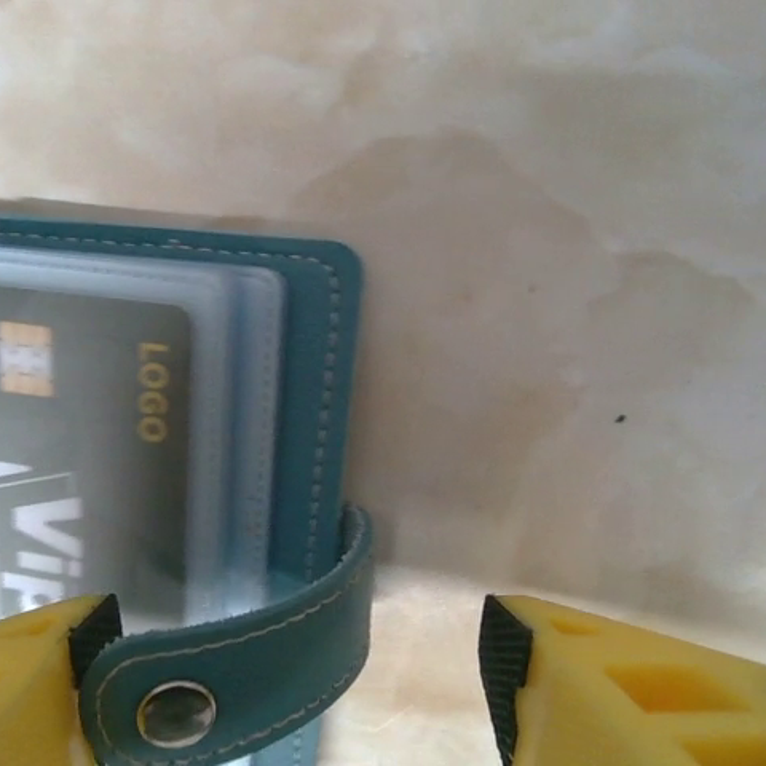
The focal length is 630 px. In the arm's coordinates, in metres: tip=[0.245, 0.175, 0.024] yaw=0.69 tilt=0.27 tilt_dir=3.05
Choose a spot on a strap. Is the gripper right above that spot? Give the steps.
Strap: pixel (257, 674)
Going straight down, the gripper lands at: (303, 626)
Error right in the picture: about -0.003 m
Error up in the picture: about 0.003 m
Picture right, in the arm's axes = (cos(yaw), sin(yaw)) = (cos(0.69), sin(0.69)) = (0.771, 0.637)
Picture up, in the arm's axes = (-sin(yaw), cos(yaw)) = (-0.637, 0.771)
Move = error right * picture right + error up * picture up = -0.003 * (0.771, 0.637) + 0.003 * (-0.637, 0.771) = (-0.004, 0.000) m
New position = tip + move = (0.245, 0.175) + (-0.004, 0.000) = (0.241, 0.175) m
Distance to move = sqrt((-0.004)^2 + 0.000^2) = 0.004 m
Lined up (within 0.02 m)? 0.004 < 0.02, so yes
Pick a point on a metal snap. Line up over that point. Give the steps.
Metal snap: pixel (176, 714)
Going straight down, the gripper lands at: (303, 626)
Error right in the picture: about -0.011 m
Error up in the picture: about 0.000 m
Picture right, in the arm's axes = (cos(yaw), sin(yaw)) = (cos(0.69), sin(0.69)) = (0.771, 0.637)
Picture up, in the arm's axes = (-sin(yaw), cos(yaw)) = (-0.637, 0.771)
Move = error right * picture right + error up * picture up = -0.011 * (0.771, 0.637) + 0.000 * (-0.637, 0.771) = (-0.008, -0.007) m
New position = tip + move = (0.245, 0.175) + (-0.008, -0.007) = (0.237, 0.168) m
Distance to move = sqrt((-0.008)^2 + (-0.007)^2) = 0.011 m
Lined up before moving (within 0.02 m)? 0.011 < 0.02, so yes
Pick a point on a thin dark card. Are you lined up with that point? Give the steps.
Thin dark card: pixel (45, 399)
Going straight down, the gripper lands at: (303, 626)
Error right in the picture: about -0.040 m
Error up in the picture: about 0.032 m
Picture right, in the arm's axes = (cos(yaw), sin(yaw)) = (cos(0.69), sin(0.69)) = (0.771, 0.637)
Picture up, in the arm's axes = (-sin(yaw), cos(yaw)) = (-0.637, 0.771)
Move = error right * picture right + error up * picture up = -0.040 * (0.771, 0.637) + 0.032 * (-0.637, 0.771) = (-0.051, -0.001) m
New position = tip + move = (0.245, 0.175) + (-0.051, -0.001) = (0.194, 0.174) m
Distance to move = sqrt((-0.051)^2 + (-0.001)^2) = 0.051 m
Lined up (within 0.02 m)? 0.051 >= 0.02, so no
